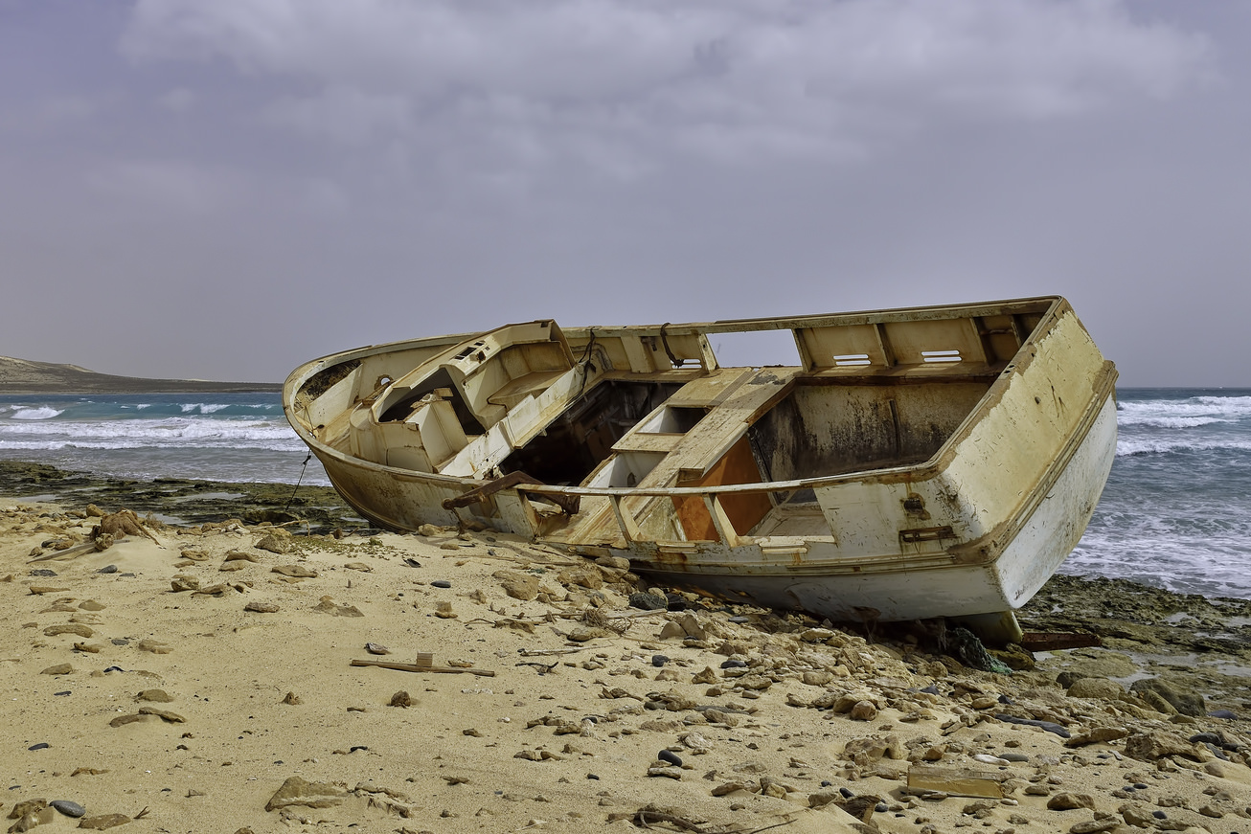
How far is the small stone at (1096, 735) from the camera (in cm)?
416.8
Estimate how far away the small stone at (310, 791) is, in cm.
313.7
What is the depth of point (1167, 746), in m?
4.04
